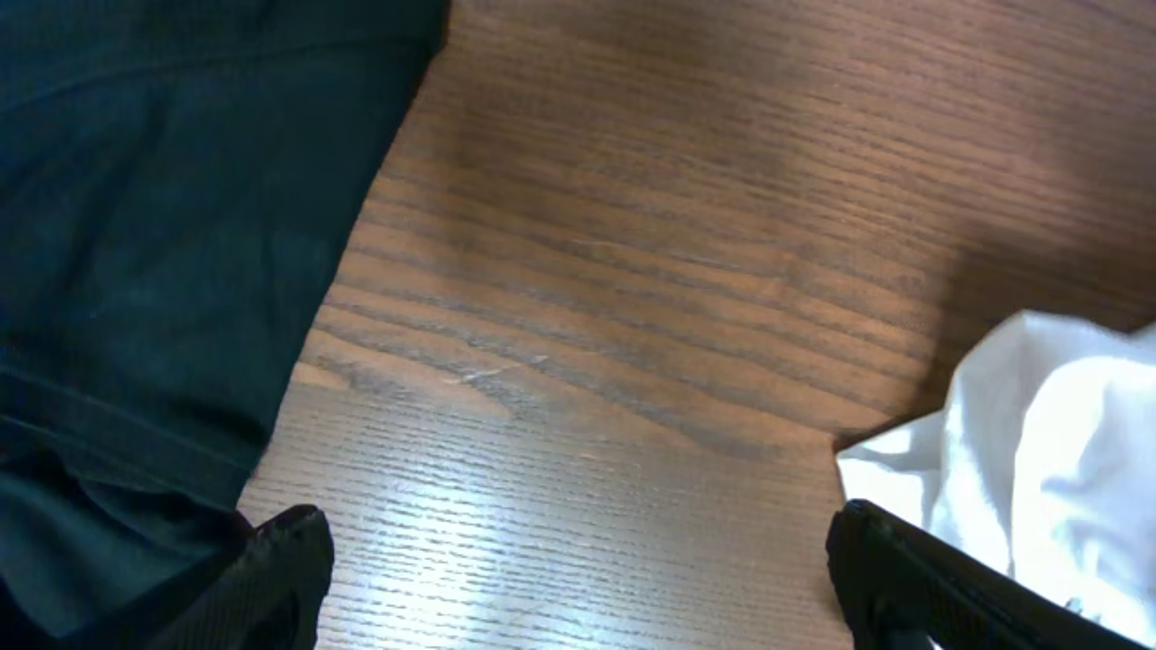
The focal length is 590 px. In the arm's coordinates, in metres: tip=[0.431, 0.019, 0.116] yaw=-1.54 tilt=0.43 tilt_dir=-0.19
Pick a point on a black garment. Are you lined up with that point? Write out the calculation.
Black garment: at (203, 114)
Spot straight below the gripper: (545, 404)
Error right in the image: about -0.117 m
Error up in the image: about 0.102 m
Image right, in the arm's axes = (cos(yaw), sin(yaw)) = (cos(-1.54), sin(-1.54)) = (0.031, -1.000)
Image up, in the arm's axes = (-sin(yaw), cos(yaw)) = (1.000, 0.031)
Move = error right * image right + error up * image up = -0.117 * (0.031, -1.000) + 0.102 * (1.000, 0.031) = (0.098, 0.120) m
Goal = tip + move = (0.431, 0.019) + (0.098, 0.120) = (0.529, 0.139) m
Length of the move = sqrt(0.098^2 + 0.120^2) = 0.155 m
Lined up (within 0.02 m)? 0.155 >= 0.02, so no
